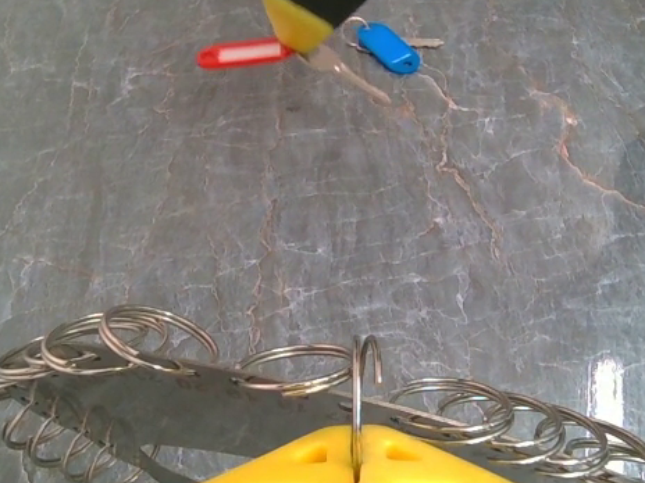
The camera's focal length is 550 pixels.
- depth of the point at <538, 290>: 0.239 meters
- straight-line distance the point at <473, 285> to the point at <259, 158>: 0.129 meters
- range the point at <71, 208> to the point at <608, 114>: 0.292 meters
- the point at <371, 249> or the point at <608, 114> nearer camera: the point at <371, 249>
- camera proximity the point at <473, 285> vs the point at <96, 133>: the point at <473, 285>
